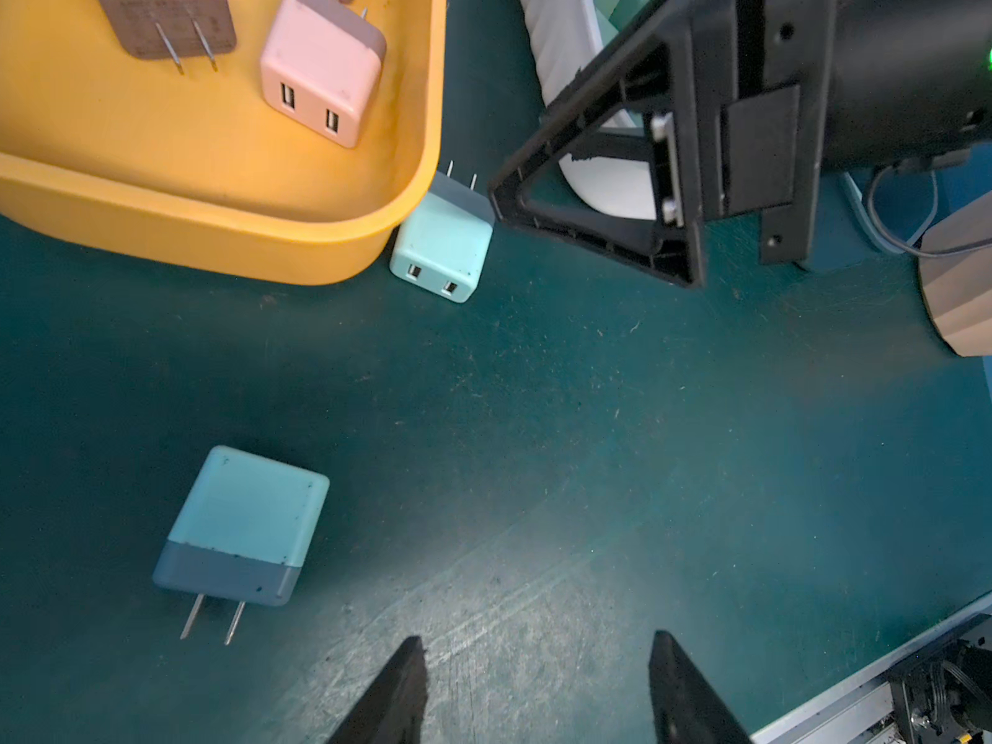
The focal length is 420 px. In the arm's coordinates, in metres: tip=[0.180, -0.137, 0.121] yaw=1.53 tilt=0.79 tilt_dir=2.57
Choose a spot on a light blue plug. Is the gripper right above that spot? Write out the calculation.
Light blue plug: pixel (441, 249)
Spot straight below the gripper: (430, 558)
Error right in the image ≈ -0.008 m (measured parallel to the ground, though from here the point appears right of the landing spot)
Error up in the image ≈ 0.128 m
Image right, in the arm's axes = (cos(yaw), sin(yaw)) = (cos(1.53), sin(1.53)) = (0.041, 0.999)
Image up, in the arm's axes = (-sin(yaw), cos(yaw)) = (-0.999, 0.041)
Move = error right × image right + error up × image up = -0.008 × (0.041, 0.999) + 0.128 × (-0.999, 0.041) = (-0.128, -0.003) m
Goal = tip + move = (0.180, -0.137) + (-0.128, -0.003) = (0.052, -0.140) m
Distance to move = √((-0.128)² + (-0.003)²) = 0.128 m
Lined up (within 0.02 m)? 0.128 ≥ 0.02, so no
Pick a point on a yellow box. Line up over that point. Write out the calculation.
Yellow box: pixel (134, 159)
Spot straight below the gripper: (430, 558)
Error right in the image ≈ -0.121 m
Error up in the image ≈ 0.146 m
Image right, in the arm's axes = (cos(yaw), sin(yaw)) = (cos(1.53), sin(1.53)) = (0.041, 0.999)
Image up, in the arm's axes = (-sin(yaw), cos(yaw)) = (-0.999, 0.041)
Move = error right × image right + error up × image up = -0.121 × (0.041, 0.999) + 0.146 × (-0.999, 0.041) = (-0.151, -0.115) m
Goal = tip + move = (0.180, -0.137) + (-0.151, -0.115) = (0.029, -0.252) m
Distance to move = √((-0.151)² + (-0.115)²) = 0.190 m
Lined up already (within 0.02 m)? 0.190 ≥ 0.02, so no
